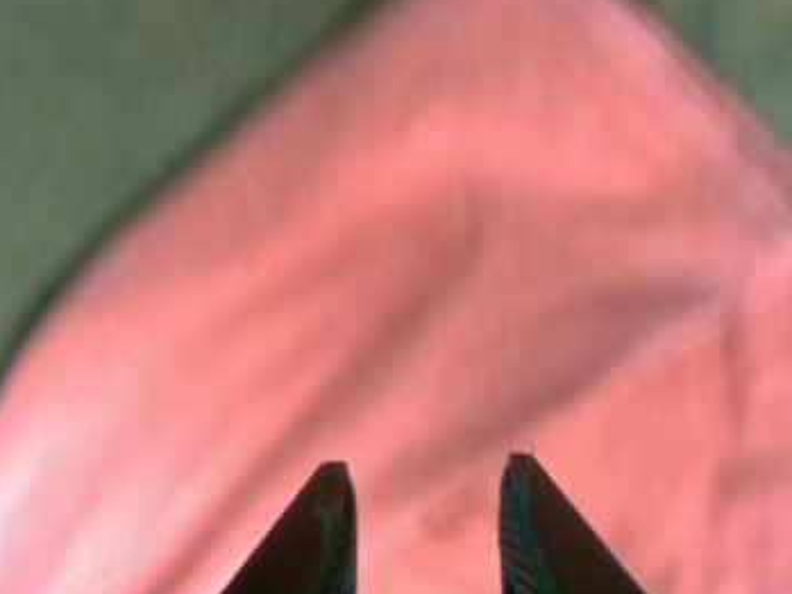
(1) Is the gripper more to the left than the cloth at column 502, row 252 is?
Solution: Yes
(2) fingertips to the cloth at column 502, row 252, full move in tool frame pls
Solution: Right: 2.3 centimetres, then down: 2.2 centimetres, then forward: 12.9 centimetres
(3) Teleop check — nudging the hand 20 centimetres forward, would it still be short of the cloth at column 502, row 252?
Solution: No
